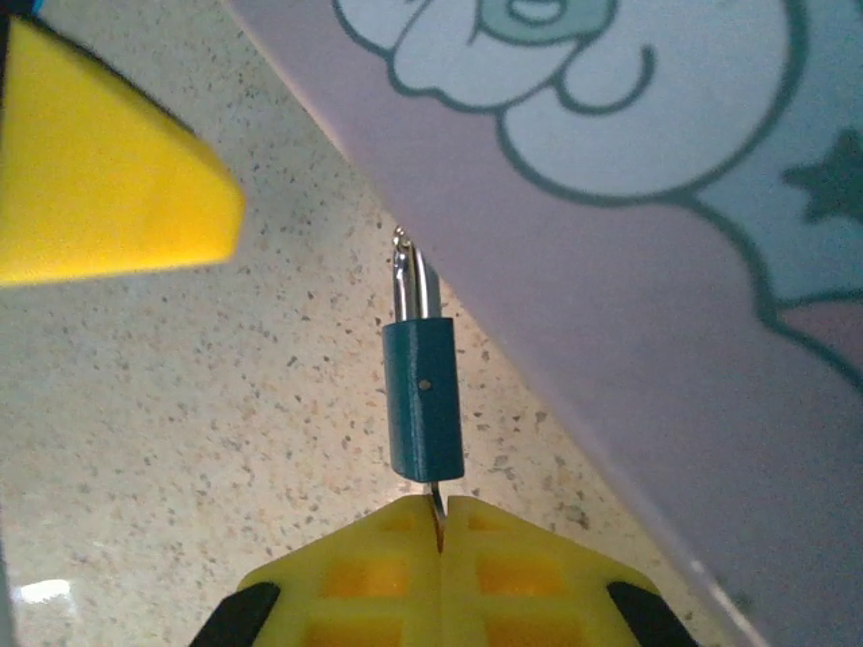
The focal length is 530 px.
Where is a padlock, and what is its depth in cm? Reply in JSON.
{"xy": [422, 398], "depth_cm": 8.2}
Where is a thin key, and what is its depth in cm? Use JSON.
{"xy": [437, 507], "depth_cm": 8.5}
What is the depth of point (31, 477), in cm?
25.0
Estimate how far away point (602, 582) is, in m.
0.06
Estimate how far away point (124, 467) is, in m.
0.21
